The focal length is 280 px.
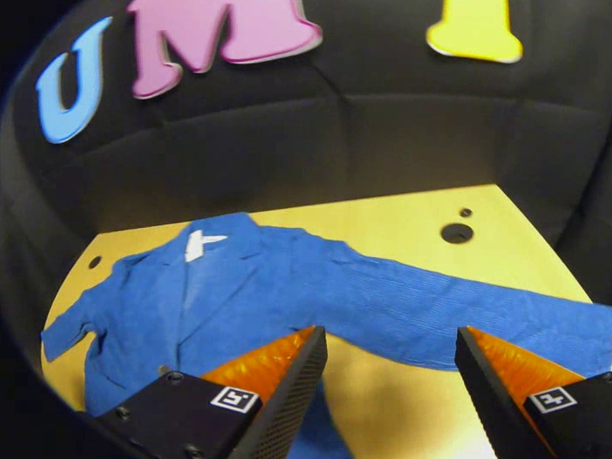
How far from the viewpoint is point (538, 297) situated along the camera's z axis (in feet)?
0.787

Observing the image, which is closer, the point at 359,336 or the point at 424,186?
the point at 359,336

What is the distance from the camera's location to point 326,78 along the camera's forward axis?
37.2cm

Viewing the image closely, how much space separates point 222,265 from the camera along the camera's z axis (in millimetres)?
454

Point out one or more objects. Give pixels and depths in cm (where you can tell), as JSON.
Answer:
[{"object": "long blue sleeve", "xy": [453, 309], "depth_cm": 28.5}, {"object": "shorter-looking blue sleeve", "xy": [66, 327]}, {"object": "yellow wooden tabletop", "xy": [402, 219], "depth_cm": 46.8}, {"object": "small white label", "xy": [202, 242], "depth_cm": 53.2}]

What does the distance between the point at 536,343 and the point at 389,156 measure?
42.2cm

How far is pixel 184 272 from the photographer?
1.523ft

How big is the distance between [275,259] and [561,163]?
65.3cm

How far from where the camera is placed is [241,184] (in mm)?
552

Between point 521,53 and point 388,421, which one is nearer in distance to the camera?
point 388,421

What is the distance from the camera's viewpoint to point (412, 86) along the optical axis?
0.362 m

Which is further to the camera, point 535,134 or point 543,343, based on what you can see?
point 535,134

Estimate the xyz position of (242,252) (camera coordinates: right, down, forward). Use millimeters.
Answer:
(-112, 44, 467)

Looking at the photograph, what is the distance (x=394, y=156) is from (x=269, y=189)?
260 mm

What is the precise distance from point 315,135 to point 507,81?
1.206ft

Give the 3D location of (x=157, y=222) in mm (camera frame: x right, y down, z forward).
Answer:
(-411, -18, 660)

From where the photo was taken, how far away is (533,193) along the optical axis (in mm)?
472

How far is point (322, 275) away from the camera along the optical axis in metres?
0.387
